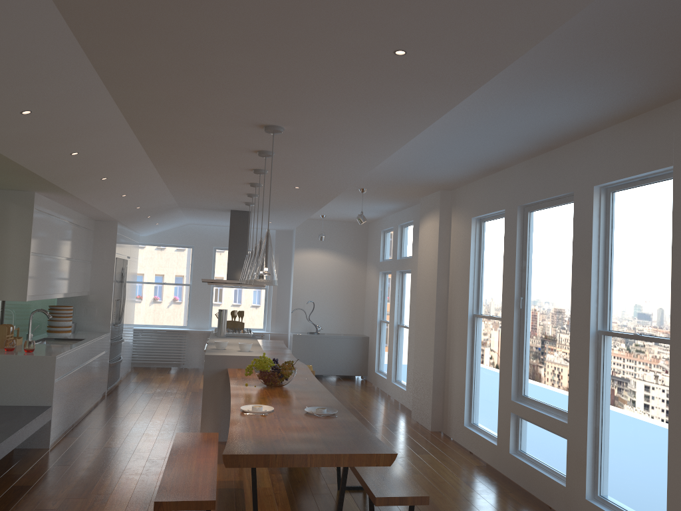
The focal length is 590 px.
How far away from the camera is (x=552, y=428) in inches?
173

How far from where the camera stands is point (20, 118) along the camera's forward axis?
316 cm

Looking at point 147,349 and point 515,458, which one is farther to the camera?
point 147,349

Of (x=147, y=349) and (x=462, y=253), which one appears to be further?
(x=147, y=349)

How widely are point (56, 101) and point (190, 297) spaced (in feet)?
25.3

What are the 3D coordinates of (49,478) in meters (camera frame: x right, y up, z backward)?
(-2.20, -1.68, -4.46)

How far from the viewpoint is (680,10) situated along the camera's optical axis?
233 cm

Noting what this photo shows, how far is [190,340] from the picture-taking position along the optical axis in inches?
410

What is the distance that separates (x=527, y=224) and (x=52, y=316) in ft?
17.7

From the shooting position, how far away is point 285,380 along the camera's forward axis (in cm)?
479

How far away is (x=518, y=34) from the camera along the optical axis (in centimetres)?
221

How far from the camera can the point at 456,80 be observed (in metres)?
2.72

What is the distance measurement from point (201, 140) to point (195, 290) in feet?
22.0

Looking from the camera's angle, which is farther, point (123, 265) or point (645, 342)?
point (123, 265)

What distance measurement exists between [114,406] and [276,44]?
5833 mm

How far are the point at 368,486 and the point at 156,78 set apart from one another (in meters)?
2.54

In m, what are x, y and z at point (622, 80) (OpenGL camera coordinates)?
(1.48, 0.92, -3.10)

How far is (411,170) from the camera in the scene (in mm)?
5670

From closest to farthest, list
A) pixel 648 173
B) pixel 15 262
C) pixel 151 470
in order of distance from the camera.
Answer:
pixel 648 173 < pixel 151 470 < pixel 15 262

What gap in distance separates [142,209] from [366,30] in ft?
18.6

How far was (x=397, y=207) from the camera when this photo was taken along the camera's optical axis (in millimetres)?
8262

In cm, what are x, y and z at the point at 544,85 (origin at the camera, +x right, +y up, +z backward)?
(112, 93, -324)

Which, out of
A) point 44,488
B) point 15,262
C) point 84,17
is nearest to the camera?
point 84,17
